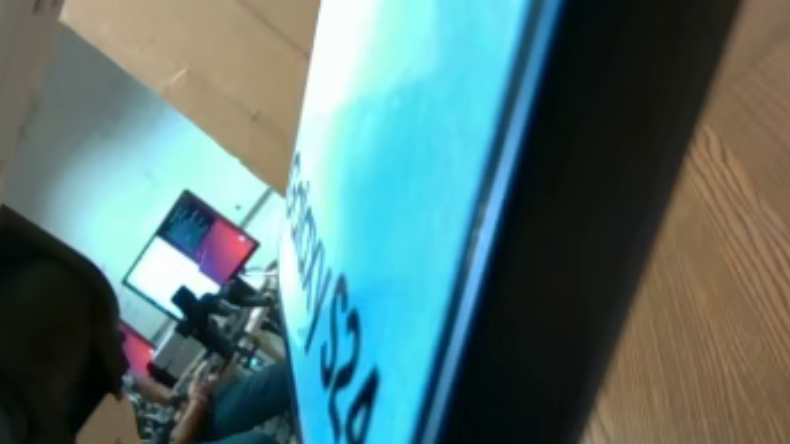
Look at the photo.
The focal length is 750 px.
Looking at the monitor at pixel (198, 252), how wide is it? A rough figure will do. 0.3 m.
What's the depth to the monitor at pixel (198, 252)? A rough figure will do. 2.8 m.
